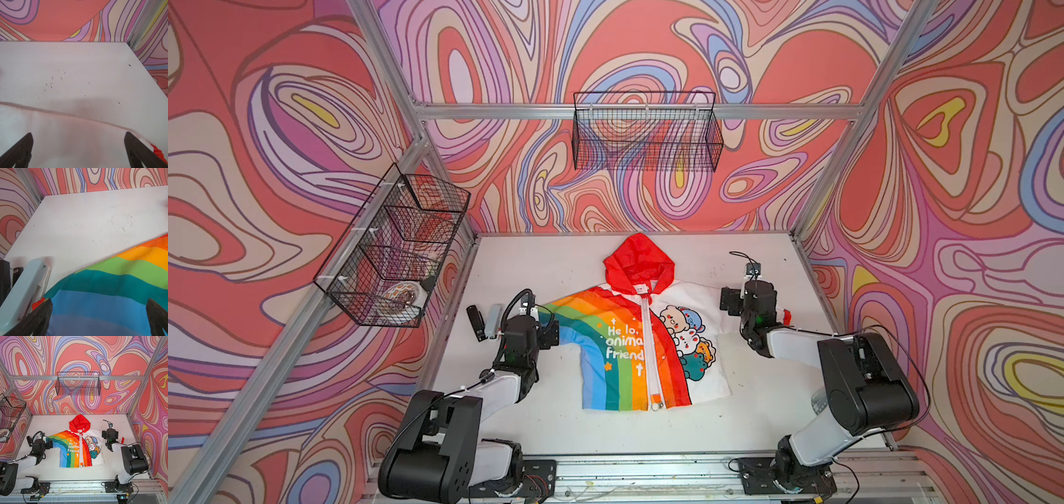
Checking alignment with the jacket at (151,278): does the arm go left or right?
Right
how far ahead of the gripper tips is the jacket at (151,278) along its axis
[centimetres] No need to be exact. Spell it out.
Six centimetres
